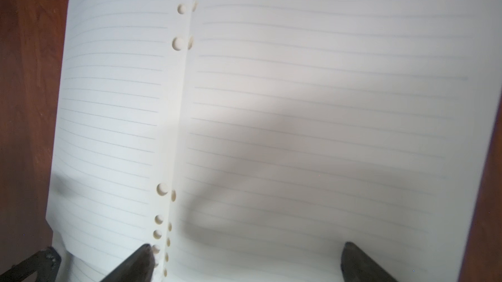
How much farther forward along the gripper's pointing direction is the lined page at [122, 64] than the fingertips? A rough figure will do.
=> The lined page at [122, 64] is 8 centimetres ahead.
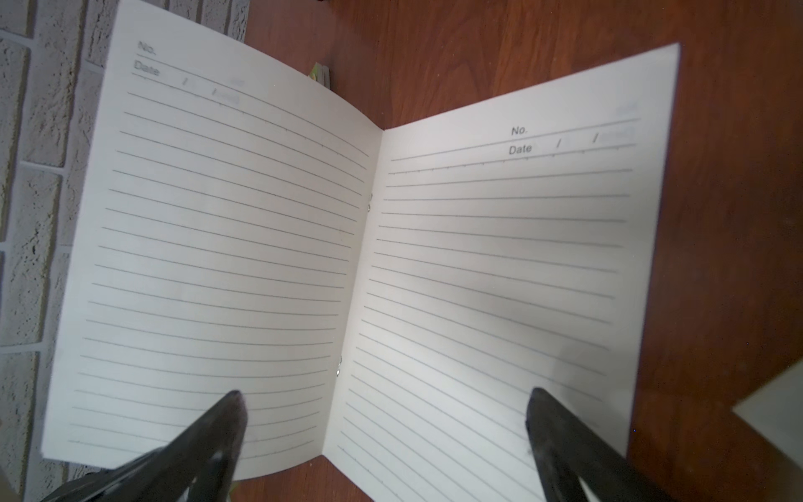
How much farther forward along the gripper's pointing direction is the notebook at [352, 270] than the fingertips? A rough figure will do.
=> The notebook at [352, 270] is 10 centimetres ahead.
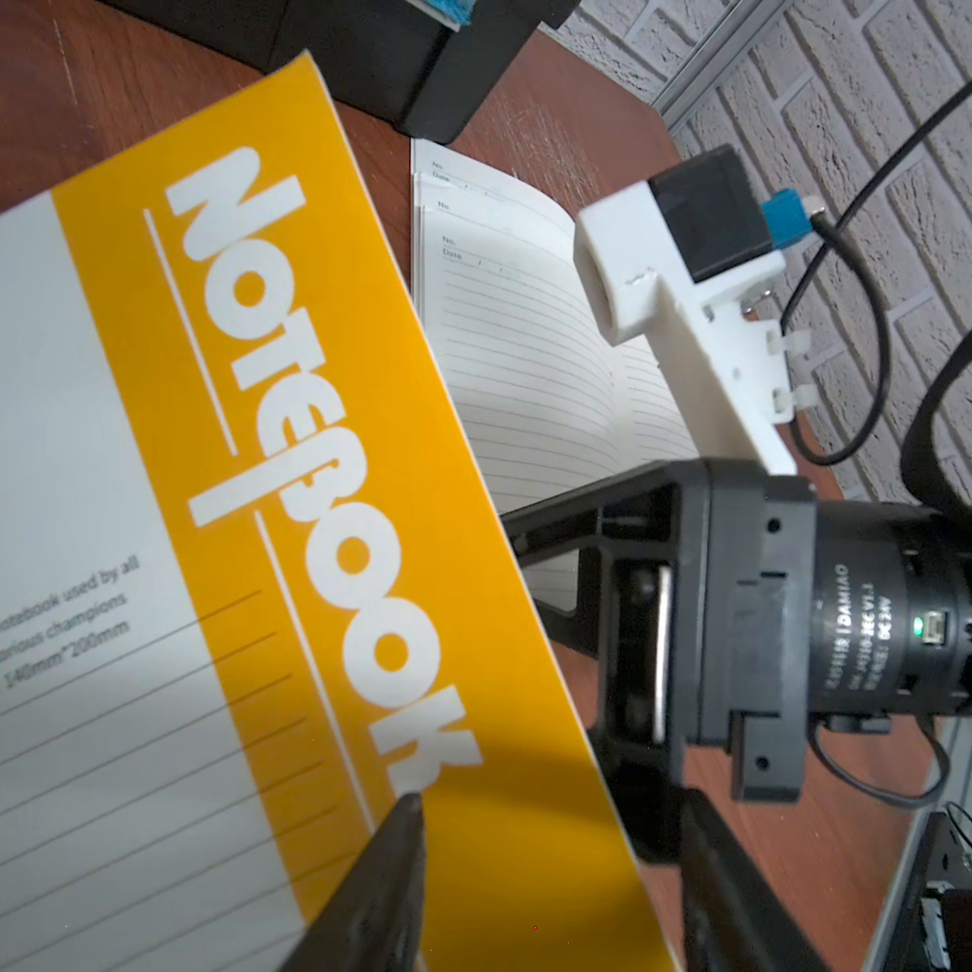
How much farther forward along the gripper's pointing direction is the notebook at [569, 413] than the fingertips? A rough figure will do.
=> The notebook at [569, 413] is 23 centimetres ahead.
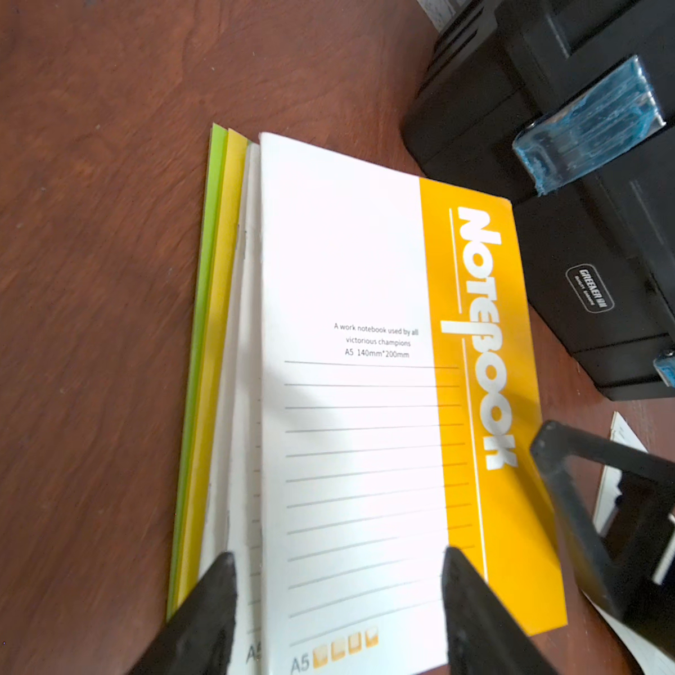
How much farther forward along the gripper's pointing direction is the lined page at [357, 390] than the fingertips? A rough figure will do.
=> The lined page at [357, 390] is 8 centimetres ahead.
